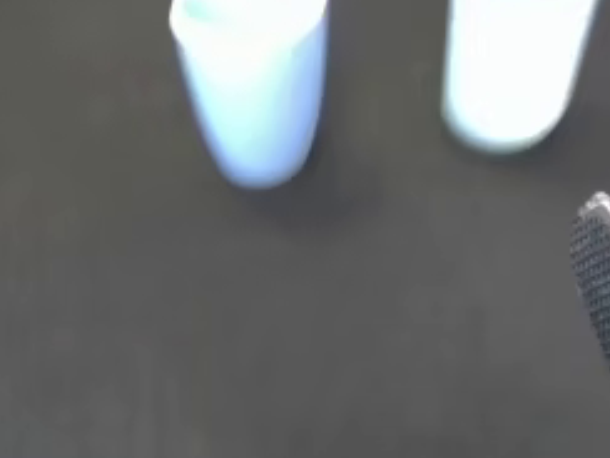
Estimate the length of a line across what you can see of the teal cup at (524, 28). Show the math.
Physical size ≈ 7.1 cm
Endpoints: (448, 6), (585, 46)
Size in the image = √((585 - 448)² + (46 - 6)²) = 143 px
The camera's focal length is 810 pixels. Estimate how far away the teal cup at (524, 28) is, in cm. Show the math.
Distance from the camera = focal length · physical size / size in the image = 810 · 7.1 / 143 = 40.2 cm
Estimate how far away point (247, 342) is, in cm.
39.3
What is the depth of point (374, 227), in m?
0.432
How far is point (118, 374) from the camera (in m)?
0.390
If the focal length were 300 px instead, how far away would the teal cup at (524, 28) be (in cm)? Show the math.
Distance from the camera = focal length · physical size / size in the image = 300 · 7.1 / 143 = 14.9 cm
